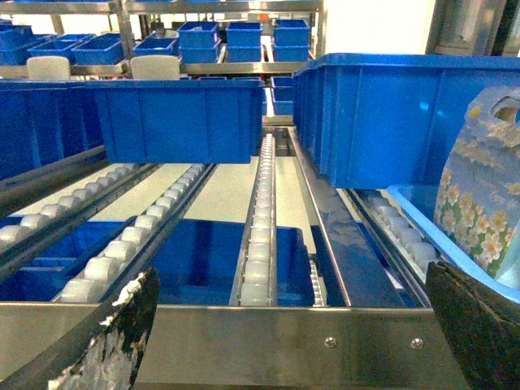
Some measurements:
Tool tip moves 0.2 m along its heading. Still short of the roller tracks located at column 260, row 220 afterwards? yes
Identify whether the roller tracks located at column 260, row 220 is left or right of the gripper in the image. Left!
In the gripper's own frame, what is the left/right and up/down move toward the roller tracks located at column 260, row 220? Left 0.014 m; down 0.166 m
